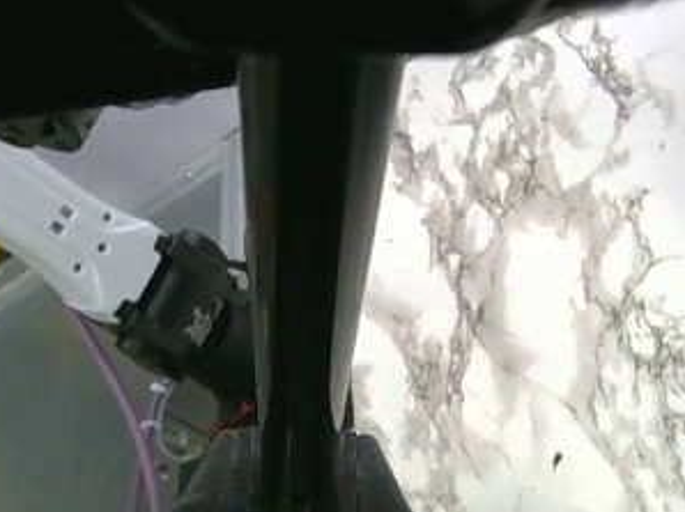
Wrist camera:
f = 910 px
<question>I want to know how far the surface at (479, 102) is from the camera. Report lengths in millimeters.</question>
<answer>685</answer>
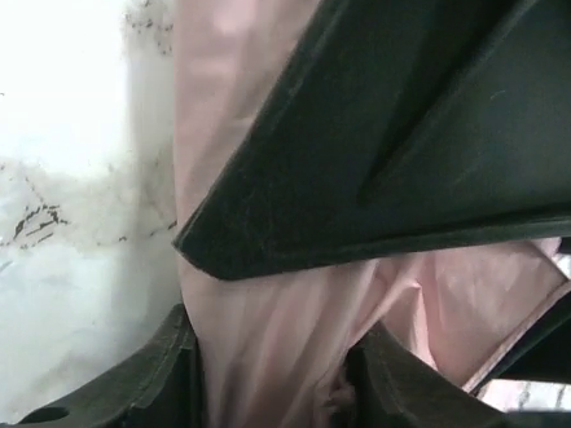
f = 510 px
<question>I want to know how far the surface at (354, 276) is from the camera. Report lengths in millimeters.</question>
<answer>108</answer>
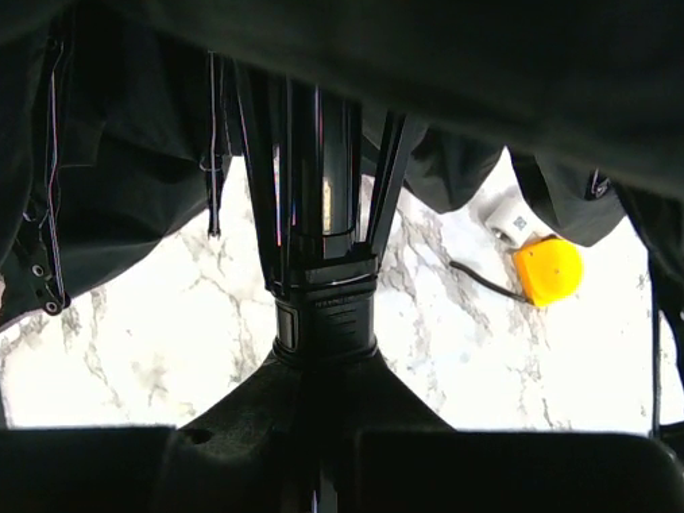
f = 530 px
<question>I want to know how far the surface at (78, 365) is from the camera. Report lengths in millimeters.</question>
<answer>442</answer>
